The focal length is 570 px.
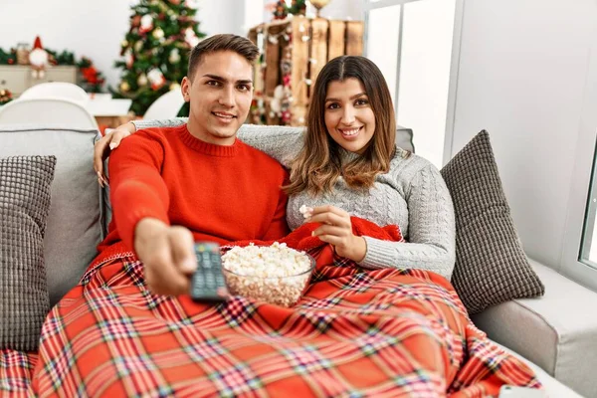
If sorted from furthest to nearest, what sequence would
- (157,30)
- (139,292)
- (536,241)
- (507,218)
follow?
1. (157,30)
2. (536,241)
3. (507,218)
4. (139,292)

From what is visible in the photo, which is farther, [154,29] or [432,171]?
[154,29]

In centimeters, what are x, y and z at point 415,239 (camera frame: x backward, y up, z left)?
(-154, -11, -32)

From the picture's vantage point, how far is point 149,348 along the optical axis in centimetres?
102

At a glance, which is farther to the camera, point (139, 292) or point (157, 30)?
point (157, 30)

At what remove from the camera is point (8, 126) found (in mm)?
1600

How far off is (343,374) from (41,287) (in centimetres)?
83

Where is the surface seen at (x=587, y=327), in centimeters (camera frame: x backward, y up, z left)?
(-127, -29, -65)

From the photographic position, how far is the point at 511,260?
1446mm

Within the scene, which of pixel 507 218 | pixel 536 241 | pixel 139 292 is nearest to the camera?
pixel 139 292

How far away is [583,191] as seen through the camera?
159cm

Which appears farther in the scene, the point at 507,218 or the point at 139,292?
the point at 507,218

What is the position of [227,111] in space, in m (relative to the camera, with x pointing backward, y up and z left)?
(-1.55, 0.24, 0.20)

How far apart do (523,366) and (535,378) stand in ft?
0.10

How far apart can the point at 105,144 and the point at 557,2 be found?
4.52 feet

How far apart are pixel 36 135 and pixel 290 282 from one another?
908mm

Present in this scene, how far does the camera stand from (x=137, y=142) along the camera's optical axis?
4.77ft

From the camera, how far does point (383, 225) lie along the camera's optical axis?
157cm

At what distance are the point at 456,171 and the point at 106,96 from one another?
3.92 metres

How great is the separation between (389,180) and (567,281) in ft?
1.84

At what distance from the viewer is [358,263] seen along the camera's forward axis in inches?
53.7

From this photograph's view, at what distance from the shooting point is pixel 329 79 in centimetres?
163

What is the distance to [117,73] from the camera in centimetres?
618
